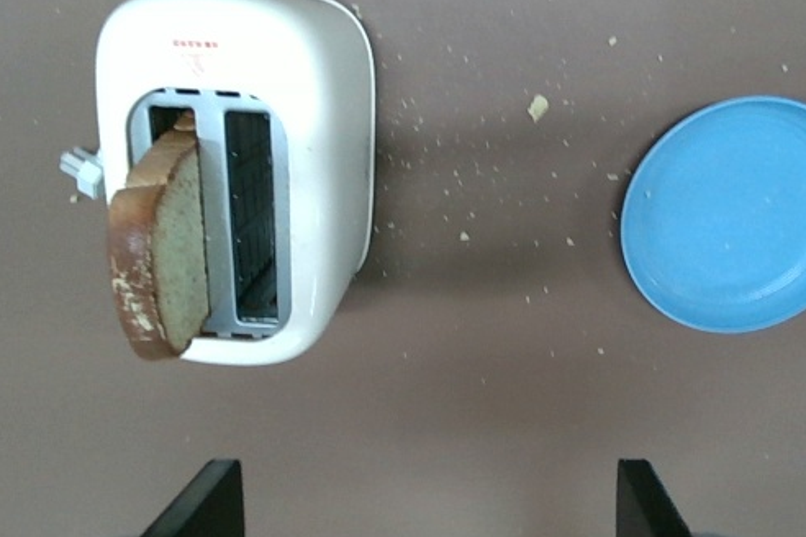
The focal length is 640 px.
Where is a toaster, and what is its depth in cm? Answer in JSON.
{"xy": [267, 61], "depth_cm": 33.3}
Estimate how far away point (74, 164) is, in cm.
49.4
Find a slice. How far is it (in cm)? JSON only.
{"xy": [156, 233], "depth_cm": 29.9}
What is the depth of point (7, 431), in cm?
60.1
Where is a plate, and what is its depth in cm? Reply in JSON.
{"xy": [746, 205], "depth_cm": 52.0}
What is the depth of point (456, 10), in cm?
47.6
